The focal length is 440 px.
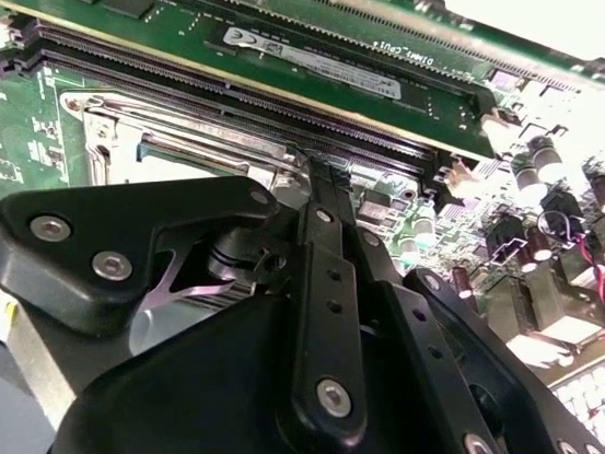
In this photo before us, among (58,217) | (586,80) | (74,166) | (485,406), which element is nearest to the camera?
(586,80)

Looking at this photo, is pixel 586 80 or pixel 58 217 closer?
pixel 586 80

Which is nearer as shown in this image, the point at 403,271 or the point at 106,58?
the point at 106,58

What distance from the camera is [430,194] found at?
0.143 metres

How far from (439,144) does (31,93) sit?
0.140 m

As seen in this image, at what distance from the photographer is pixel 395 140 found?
0.140 metres

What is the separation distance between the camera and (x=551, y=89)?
0.126 m

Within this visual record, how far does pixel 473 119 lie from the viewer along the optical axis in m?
0.118

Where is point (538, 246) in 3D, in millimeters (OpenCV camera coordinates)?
(86, 7, 161)

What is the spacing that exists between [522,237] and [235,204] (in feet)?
0.358

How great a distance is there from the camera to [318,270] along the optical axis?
90 millimetres

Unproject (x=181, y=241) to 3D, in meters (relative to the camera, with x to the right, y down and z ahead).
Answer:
(-0.027, 0.003, 0.094)

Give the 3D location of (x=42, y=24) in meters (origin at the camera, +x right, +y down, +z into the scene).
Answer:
(-0.078, -0.061, 0.124)

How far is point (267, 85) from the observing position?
100mm

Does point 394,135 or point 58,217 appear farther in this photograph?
point 394,135

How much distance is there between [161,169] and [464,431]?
13.1cm

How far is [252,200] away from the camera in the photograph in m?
0.112

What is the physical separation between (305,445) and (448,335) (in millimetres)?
59

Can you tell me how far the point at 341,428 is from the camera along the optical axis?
0.059 m

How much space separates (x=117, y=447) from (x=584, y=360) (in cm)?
17.8

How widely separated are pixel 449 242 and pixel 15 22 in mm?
167

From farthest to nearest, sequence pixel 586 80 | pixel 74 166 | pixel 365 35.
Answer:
1. pixel 74 166
2. pixel 365 35
3. pixel 586 80

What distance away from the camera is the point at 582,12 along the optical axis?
0.048m
